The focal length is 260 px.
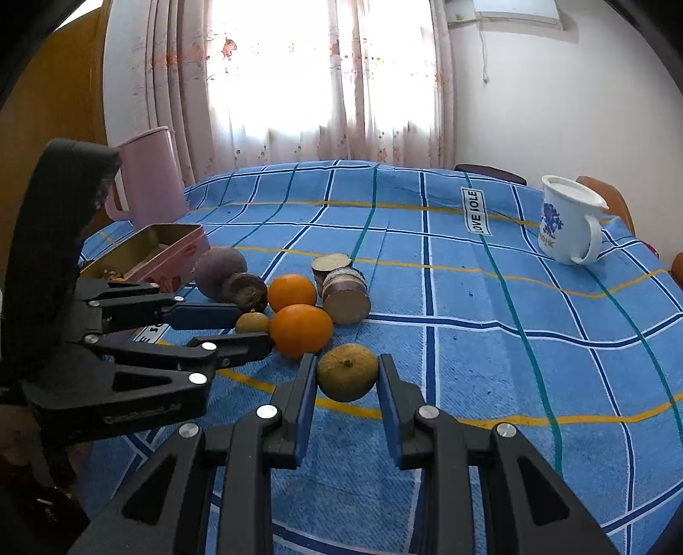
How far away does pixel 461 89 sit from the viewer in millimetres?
1693

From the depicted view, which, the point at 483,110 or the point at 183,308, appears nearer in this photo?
the point at 183,308

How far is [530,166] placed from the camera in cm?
163.3

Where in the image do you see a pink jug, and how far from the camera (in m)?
(152,175), 0.384 m

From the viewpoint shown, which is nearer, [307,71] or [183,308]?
[183,308]

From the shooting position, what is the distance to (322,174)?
1.382 feet

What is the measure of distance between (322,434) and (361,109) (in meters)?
1.66

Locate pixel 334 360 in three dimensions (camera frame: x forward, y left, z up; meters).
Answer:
(0.106, 0.004, -0.027)

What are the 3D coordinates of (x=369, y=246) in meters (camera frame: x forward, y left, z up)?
(0.287, -0.028, 0.053)

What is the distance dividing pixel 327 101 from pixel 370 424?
5.004 feet

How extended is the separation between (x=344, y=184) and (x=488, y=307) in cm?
30.8

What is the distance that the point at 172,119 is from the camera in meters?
0.71

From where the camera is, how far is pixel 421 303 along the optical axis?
0.20 m

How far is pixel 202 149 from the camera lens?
34.96 inches

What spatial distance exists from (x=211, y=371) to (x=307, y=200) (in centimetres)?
36.2

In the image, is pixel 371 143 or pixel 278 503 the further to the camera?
pixel 371 143

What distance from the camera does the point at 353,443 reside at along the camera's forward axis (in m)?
0.12

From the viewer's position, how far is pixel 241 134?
962mm
